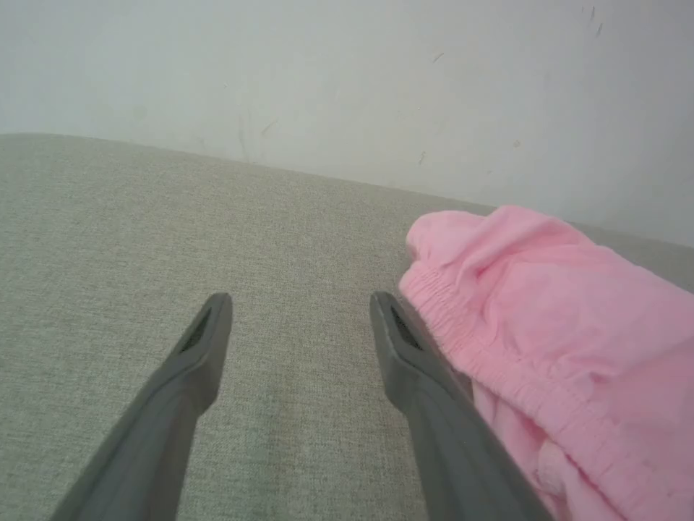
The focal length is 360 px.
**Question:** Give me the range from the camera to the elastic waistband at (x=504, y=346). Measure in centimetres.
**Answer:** The estimated depth of the elastic waistband at (x=504, y=346) from the camera is 17.3 cm.

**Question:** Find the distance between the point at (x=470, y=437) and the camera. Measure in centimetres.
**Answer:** From where the picture was taken, the point at (x=470, y=437) is about 6.4 cm away.

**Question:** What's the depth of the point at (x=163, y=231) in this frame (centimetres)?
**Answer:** Along the camera's viewing axis, the point at (x=163, y=231) is 24.5 cm out.

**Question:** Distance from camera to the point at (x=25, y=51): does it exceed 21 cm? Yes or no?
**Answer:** yes

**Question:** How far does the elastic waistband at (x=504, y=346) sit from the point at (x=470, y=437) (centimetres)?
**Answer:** The point at (x=470, y=437) and the elastic waistband at (x=504, y=346) sit about 12.1 cm from each other.

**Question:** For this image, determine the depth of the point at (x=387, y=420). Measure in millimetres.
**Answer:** The distance from the camera to the point at (x=387, y=420) is 174 mm.

